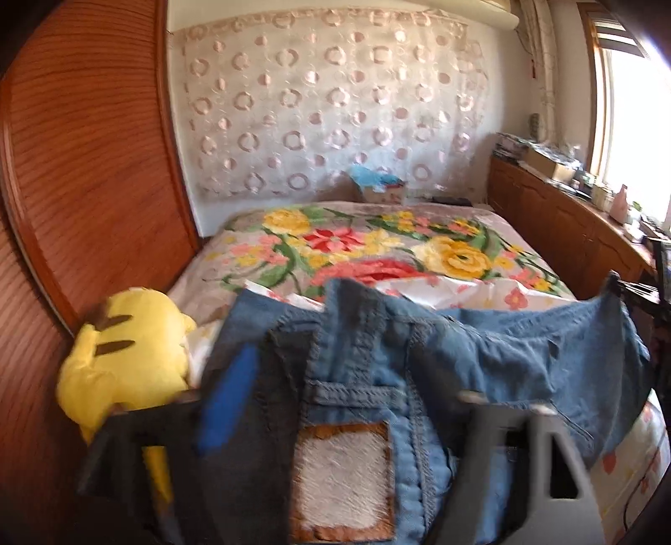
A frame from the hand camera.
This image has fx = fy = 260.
Comparing how far the surface at [400, 356] and the surface at [193, 128] are from the camera, the farther is the surface at [193, 128].
Comparing how far the surface at [168, 357] and the surface at [362, 110] are from the camera, the farther is the surface at [362, 110].
Comparing how far the surface at [474, 149] and the surface at [406, 427] are from the camera, the farther is the surface at [474, 149].
The distance separating the surface at [400, 356] and the surface at [261, 186] is roughly 1.82 meters.
In camera coordinates, the surface at [261, 186] has a depth of 1.73 meters.
